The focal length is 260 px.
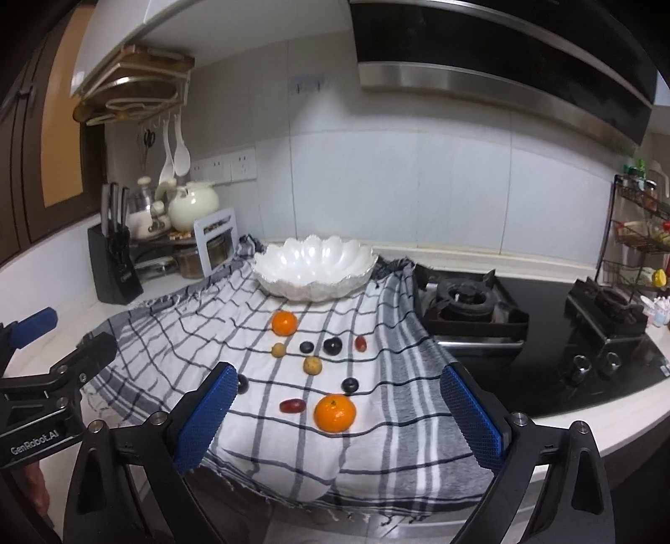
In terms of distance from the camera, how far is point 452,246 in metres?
0.656

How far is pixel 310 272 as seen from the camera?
2.089ft

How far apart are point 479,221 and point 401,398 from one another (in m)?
0.537

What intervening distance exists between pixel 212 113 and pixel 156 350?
67.6cm

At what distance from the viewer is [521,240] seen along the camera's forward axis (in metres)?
0.600

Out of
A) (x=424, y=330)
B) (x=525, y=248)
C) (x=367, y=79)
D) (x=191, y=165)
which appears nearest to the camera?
(x=424, y=330)

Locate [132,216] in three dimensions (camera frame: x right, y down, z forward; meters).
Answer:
(-0.620, -0.216, 0.571)

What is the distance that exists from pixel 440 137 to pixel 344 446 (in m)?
0.665

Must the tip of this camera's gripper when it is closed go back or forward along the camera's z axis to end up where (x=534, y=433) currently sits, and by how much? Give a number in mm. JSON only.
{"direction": "back", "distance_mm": 74}

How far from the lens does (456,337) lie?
375mm

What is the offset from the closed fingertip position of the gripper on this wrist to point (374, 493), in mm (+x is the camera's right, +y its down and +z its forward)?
(36, 180, 76)

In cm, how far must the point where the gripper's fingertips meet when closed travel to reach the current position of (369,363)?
25.4

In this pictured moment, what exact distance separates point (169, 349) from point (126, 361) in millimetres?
100

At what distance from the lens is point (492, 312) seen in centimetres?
40.5

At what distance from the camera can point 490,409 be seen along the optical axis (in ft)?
0.242

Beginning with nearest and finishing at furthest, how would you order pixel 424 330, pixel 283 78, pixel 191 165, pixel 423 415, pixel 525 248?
pixel 423 415
pixel 424 330
pixel 283 78
pixel 525 248
pixel 191 165

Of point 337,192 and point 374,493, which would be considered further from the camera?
point 337,192

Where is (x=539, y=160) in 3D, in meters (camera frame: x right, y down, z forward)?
(0.548, -0.348, 0.480)

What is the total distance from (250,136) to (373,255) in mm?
484

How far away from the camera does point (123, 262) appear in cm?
51.3

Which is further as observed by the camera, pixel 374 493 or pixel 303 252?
pixel 303 252

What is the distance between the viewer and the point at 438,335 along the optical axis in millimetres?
376

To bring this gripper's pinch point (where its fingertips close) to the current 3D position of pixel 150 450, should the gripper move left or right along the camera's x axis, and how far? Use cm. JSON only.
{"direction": "left", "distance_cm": 5.6}

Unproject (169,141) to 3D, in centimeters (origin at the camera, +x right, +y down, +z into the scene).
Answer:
(-49.9, -43.1, 54.5)

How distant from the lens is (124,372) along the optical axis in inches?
12.36

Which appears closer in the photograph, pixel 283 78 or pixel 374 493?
pixel 374 493

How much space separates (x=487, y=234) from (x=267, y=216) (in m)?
0.629
